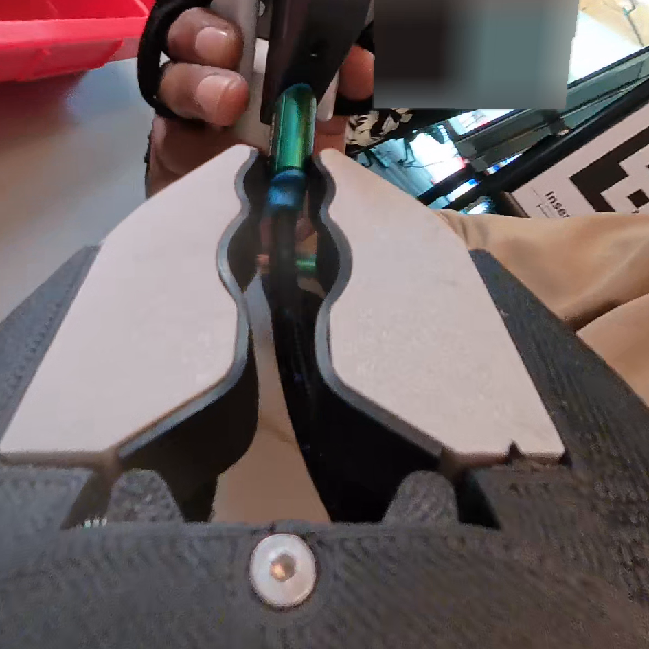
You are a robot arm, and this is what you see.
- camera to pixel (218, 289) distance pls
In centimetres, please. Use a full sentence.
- The distance from the camera to pixel (218, 289) is 8.6 cm.
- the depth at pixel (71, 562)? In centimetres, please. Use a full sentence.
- Relative to the camera, pixel (71, 562) sits at a depth of 5.5 cm.
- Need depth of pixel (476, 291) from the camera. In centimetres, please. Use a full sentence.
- Along the camera's viewing axis, pixel (476, 291) is 8.9 cm out.
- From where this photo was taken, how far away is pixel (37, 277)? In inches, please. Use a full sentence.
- In this image, the depth of pixel (37, 277) is roughly 9.2 in.
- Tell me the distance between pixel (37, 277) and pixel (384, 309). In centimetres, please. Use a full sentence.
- A string stretched from pixel (37, 277) to pixel (384, 309) would measure 20.2 cm.
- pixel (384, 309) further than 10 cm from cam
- No.
